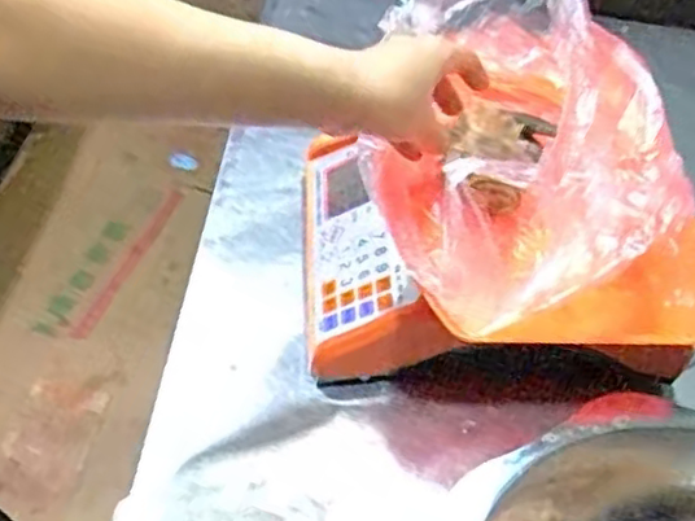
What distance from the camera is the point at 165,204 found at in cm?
187.5

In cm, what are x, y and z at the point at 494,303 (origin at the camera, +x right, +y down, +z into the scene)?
(9.4, 2.8, 52.6)

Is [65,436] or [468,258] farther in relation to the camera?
[65,436]

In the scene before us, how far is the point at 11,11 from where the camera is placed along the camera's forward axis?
38.7cm

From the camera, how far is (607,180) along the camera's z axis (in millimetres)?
548

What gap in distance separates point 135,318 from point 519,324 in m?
1.254

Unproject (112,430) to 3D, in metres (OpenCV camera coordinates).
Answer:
(-0.432, 0.313, 1.500)

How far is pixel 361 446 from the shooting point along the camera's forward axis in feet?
2.040

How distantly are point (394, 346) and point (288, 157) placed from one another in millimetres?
270

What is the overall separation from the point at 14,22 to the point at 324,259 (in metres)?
0.355

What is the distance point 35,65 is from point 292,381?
0.327 meters

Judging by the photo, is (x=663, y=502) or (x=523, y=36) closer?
(x=663, y=502)

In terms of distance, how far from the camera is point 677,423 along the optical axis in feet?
1.911

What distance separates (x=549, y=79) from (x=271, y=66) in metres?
0.286

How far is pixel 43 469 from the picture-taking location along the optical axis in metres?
1.454

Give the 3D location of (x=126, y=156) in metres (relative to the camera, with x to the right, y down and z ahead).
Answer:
(-0.509, -0.239, 1.911)

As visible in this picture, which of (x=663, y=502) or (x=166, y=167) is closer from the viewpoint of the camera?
(x=663, y=502)

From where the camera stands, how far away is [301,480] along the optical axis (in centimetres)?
58.2

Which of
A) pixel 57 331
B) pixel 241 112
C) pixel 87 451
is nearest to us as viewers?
pixel 241 112

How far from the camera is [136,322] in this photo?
1665 mm

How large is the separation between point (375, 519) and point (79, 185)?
1430 millimetres

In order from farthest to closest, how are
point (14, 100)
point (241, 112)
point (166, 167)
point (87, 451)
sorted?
1. point (166, 167)
2. point (87, 451)
3. point (241, 112)
4. point (14, 100)

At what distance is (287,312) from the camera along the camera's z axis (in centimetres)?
68.8
